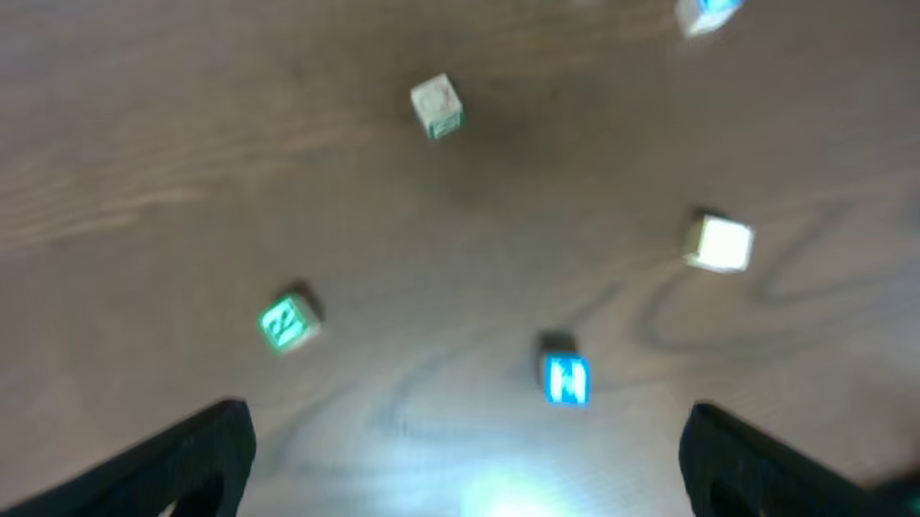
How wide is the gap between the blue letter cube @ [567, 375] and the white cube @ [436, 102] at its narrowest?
18.4 centimeters.

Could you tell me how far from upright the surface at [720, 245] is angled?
89°.

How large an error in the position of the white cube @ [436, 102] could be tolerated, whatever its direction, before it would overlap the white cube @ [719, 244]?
19.3 centimeters.

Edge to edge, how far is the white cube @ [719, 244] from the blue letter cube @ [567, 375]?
11.1 centimeters.

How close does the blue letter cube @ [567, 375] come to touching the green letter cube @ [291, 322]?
16.5 centimeters.

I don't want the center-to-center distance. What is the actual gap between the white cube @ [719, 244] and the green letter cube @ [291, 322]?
28.0 centimeters.

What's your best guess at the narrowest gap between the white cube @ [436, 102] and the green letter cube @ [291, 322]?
15.6 centimeters.

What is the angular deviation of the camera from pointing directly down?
6°.

